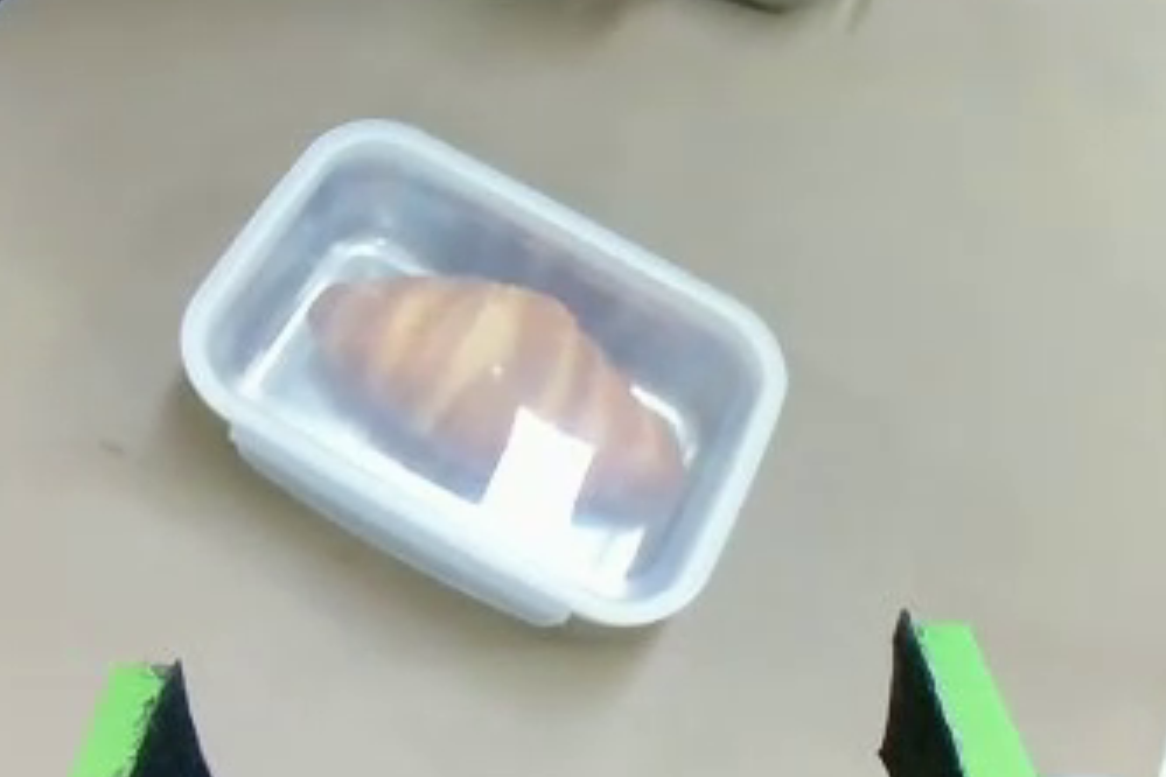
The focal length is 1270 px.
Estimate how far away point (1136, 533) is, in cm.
51.6
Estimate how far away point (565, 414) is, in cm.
45.2
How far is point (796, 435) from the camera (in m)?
0.50
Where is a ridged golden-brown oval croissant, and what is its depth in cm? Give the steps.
Position in the image: (449, 355)
Edge pixels: (319, 348), (658, 418)
Size in pixels = sqrt((658 - 319)^2 + (418 - 348)^2) = 346 px
Actual size: about 12.8 cm
Depth = focal length * actual size / size in pixels = 1270 * 12.8 / 346 = 47.0 cm
